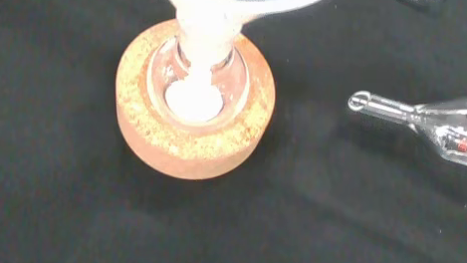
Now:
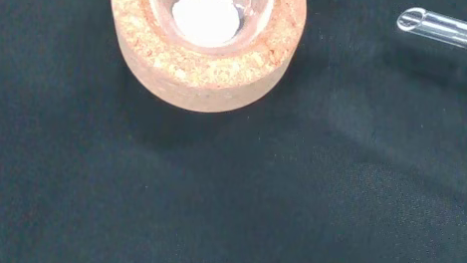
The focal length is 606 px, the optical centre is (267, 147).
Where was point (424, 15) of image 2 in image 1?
[369, 97]
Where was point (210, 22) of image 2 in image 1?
[197, 107]
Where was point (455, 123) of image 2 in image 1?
[398, 185]
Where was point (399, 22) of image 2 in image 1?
[350, 103]
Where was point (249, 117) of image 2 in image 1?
[228, 183]
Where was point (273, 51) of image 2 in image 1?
[249, 129]
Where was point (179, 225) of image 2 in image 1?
out of view
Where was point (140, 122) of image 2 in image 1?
[136, 189]
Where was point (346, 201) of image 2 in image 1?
[310, 253]
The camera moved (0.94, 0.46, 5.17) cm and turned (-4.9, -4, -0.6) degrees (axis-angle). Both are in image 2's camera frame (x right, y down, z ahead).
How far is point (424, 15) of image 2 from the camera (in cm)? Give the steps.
Same point in image 1: (369, 97)
Lens distortion: small
With the camera's turn undone = (369, 97) rotated by (4.9, 4, 0.6) degrees = (415, 45)
Shift in y = 45 - 15 = 30 px
Pixels from centre = 45 - 147 = -102 px
Depth = (focal length * move down - pixels from centre * move ahead) / shift = (606 * 0.46 - (-102) * 5.17) / 30 = (278.76 - (-527.34)) / 30 = 806.1 / 30 = 26.9 cm
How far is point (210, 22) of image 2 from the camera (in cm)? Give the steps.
Same point in image 1: (197, 107)
Lens distortion: small
With the camera's turn undone = (197, 107) rotated by (4.9, 4, 0.6) degrees = (240, 54)
Shift in y = 54 - 22 = 32 px
Pixels from centre = 54 - 147 = -93 px
Depth = (focal length * move down - pixels from centre * move ahead) / shift = (606 * 0.46 - (-93) * 5.17) / 32 = (278.76 - (-480.81)) / 32 = 759.57 / 32 = 23.7 cm
